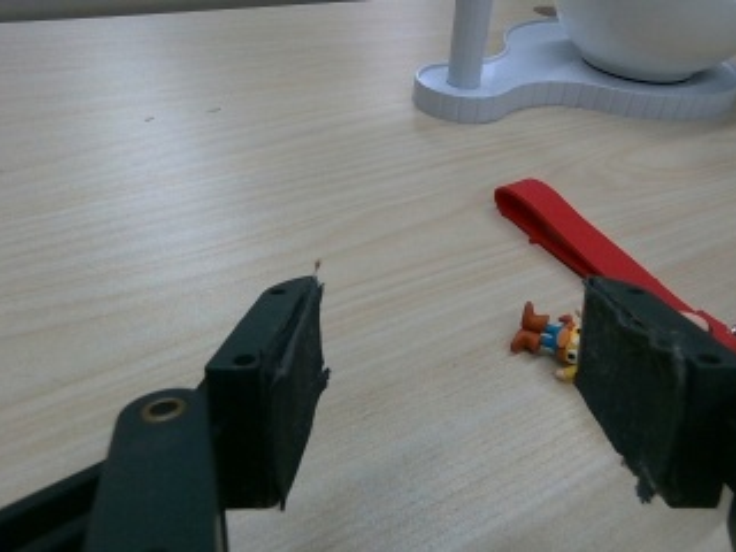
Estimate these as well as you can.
pixel [714, 60] camera range: 0.281 m
estimated depth of pixel [470, 111]: 0.274 m
pixel [477, 109] distance from viewpoint: 0.274 m
lens-to-pixel [318, 86] distance: 0.310 m
pixel [564, 90] distance to camera: 0.296 m
Euclidean distance pixel [645, 100] to pixel [470, 111]: 0.112 m
pixel [645, 100] depth: 0.287 m
